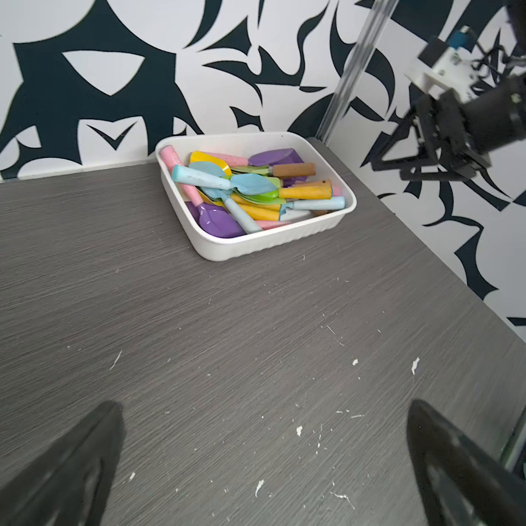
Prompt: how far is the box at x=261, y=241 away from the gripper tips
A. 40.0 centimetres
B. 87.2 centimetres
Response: A

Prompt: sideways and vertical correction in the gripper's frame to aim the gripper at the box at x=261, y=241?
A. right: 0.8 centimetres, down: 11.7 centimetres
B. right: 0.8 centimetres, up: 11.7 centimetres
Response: A

